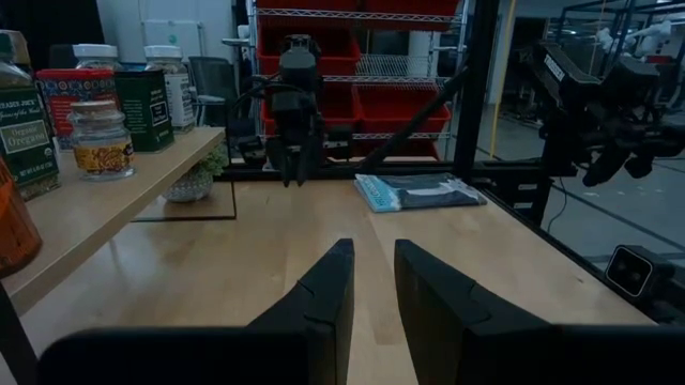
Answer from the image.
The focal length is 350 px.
[INFO] the point at column 47, row 166 observed depth (inches): 10
[INFO] the point at column 597, row 247 distance to camera (inches): 83
[INFO] the point at column 192, row 253 z distance from camera (inches): 18
